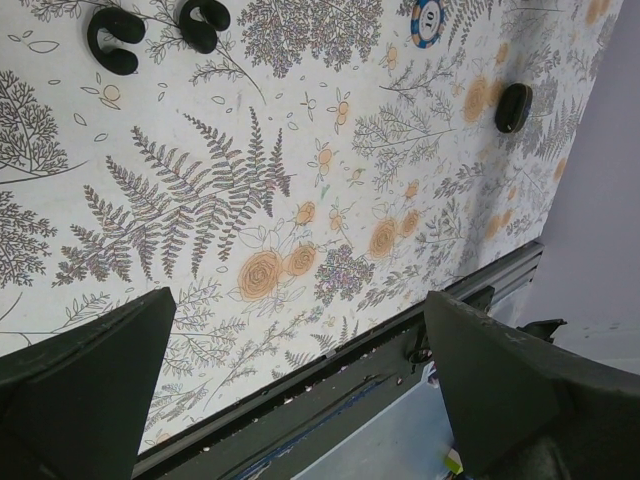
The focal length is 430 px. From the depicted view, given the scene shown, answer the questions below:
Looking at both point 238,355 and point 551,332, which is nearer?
point 238,355

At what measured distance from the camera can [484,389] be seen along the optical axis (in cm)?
10.2

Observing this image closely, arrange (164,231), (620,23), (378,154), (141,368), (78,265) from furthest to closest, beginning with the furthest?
(620,23) > (378,154) > (164,231) > (78,265) > (141,368)

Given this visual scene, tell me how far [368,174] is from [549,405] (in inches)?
11.69

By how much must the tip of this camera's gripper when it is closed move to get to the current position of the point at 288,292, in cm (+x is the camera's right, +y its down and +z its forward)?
(-1.7, 2.2, 19.5)

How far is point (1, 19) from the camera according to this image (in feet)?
0.53

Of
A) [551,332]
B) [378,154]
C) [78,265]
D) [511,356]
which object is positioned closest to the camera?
[511,356]

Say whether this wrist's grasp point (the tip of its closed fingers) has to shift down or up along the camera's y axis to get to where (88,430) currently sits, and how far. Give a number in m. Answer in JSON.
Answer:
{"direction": "down", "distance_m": 0.020}

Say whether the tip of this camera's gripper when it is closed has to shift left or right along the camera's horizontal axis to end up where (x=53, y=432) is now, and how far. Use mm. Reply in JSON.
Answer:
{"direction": "left", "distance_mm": 41}

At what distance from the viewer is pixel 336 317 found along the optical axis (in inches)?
16.03

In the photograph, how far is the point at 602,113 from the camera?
2.279ft

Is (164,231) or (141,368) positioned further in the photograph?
(164,231)

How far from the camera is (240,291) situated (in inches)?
12.03

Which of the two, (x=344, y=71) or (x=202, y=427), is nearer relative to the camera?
(x=344, y=71)

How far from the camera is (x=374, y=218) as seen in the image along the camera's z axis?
0.39 meters

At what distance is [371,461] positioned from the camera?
1.992 ft

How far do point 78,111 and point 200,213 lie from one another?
0.09 metres

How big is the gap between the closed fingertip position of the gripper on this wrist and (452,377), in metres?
0.06

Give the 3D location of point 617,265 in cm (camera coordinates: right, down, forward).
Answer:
(50.1, 4.3, 73.8)

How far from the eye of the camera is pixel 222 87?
0.24 metres

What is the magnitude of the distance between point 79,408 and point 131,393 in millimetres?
26

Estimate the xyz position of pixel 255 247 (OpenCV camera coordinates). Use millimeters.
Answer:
(-45, 5, 300)

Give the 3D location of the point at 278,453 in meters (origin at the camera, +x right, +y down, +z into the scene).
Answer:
(-0.041, 0.210, 0.418)

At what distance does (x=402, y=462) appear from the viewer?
711 millimetres

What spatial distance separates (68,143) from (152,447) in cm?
22.3

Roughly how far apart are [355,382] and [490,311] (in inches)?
13.76

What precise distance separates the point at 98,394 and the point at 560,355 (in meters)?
0.10
